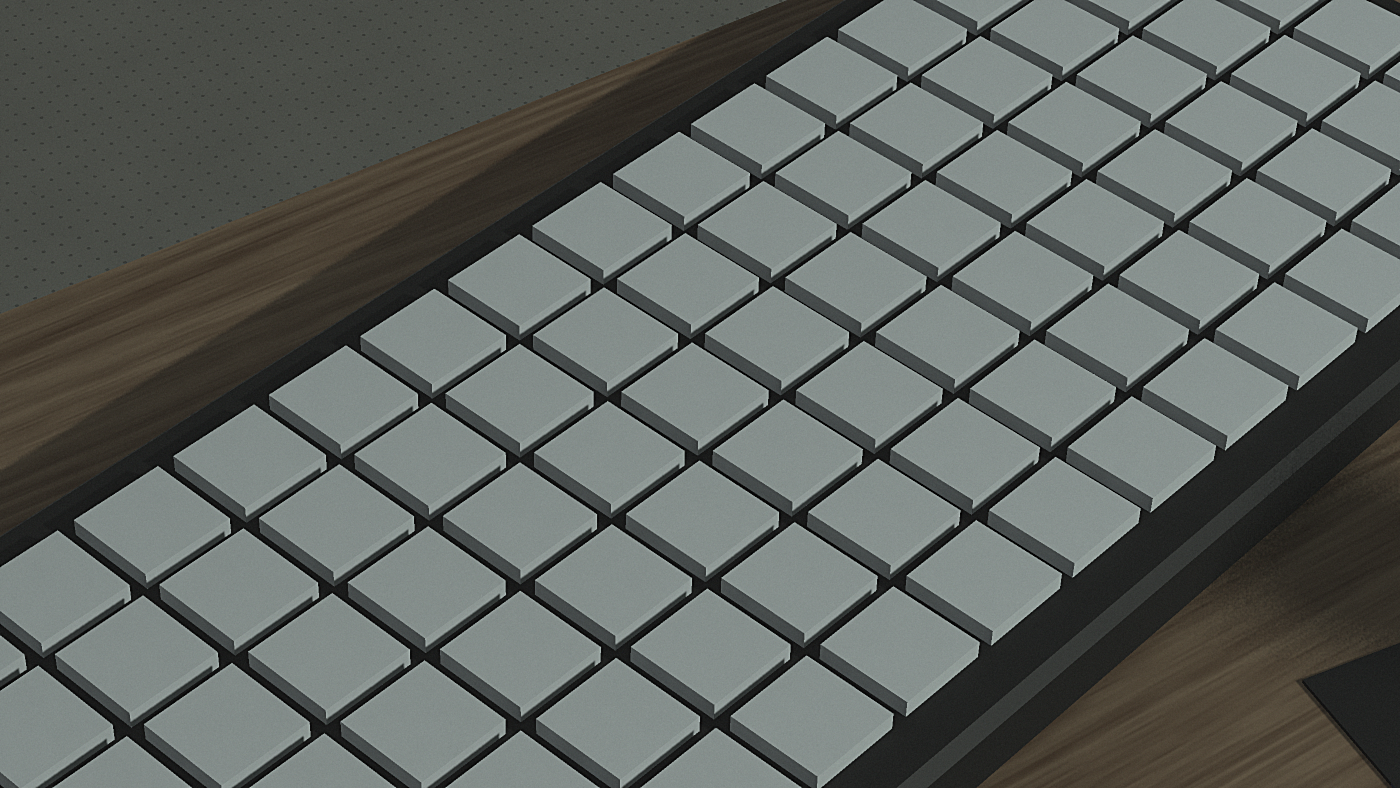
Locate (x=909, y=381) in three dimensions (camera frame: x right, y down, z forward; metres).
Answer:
(0.032, -0.002, 0.509)

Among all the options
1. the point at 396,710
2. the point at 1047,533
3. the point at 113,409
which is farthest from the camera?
the point at 113,409

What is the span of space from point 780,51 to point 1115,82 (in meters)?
0.058

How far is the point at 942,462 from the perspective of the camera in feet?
1.626

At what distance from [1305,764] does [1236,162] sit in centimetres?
12.1

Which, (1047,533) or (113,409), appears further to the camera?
(113,409)

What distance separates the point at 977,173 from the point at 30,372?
15.8 cm

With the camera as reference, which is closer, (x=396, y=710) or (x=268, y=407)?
(x=396, y=710)

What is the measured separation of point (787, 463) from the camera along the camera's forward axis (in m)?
0.495

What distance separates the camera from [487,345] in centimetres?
51.3

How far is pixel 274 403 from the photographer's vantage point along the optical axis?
0.503 metres

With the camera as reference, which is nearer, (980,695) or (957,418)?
(980,695)

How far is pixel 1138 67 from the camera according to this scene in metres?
0.571

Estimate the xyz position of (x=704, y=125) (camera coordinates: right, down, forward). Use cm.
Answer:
(0.1, -4.5, 55.6)

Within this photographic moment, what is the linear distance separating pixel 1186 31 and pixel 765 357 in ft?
0.382

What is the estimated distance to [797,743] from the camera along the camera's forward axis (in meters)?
0.453

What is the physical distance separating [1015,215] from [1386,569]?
0.280 ft

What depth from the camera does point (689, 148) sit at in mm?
551

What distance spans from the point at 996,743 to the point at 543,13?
1.365 metres

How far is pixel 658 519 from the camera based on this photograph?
0.485m

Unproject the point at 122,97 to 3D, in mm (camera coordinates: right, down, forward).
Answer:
(-304, -156, 1735)

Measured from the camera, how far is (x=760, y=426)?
501 millimetres

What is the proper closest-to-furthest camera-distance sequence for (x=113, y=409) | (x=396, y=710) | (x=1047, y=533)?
1. (x=396, y=710)
2. (x=1047, y=533)
3. (x=113, y=409)
